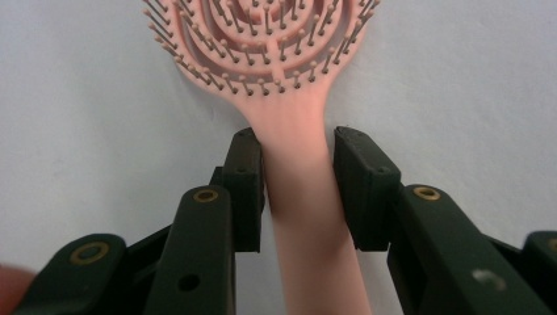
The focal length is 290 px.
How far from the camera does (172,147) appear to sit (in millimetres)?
110

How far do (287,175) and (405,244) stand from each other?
3.8 cm

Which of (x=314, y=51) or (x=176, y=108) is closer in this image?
(x=314, y=51)

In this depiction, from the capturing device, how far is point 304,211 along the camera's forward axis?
0.088 metres

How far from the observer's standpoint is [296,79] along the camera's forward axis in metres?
0.087

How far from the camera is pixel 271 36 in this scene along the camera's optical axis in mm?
88

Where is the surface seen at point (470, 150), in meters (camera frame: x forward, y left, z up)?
(0.107, -0.073, 0.003)

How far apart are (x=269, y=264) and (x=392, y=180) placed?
0.062m

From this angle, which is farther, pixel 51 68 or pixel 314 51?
pixel 51 68

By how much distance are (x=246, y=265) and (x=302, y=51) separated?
0.082 meters

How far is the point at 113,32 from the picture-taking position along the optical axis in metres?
0.108

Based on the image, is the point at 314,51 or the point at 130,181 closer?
the point at 314,51

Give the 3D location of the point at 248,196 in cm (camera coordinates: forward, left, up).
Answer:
(7.4, 0.8, -1.0)

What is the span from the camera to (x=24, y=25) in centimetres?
10.9

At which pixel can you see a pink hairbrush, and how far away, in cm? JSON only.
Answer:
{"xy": [289, 99], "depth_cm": 8.8}

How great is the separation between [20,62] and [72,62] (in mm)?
21

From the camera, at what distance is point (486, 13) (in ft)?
0.342

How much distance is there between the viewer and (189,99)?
0.109 metres
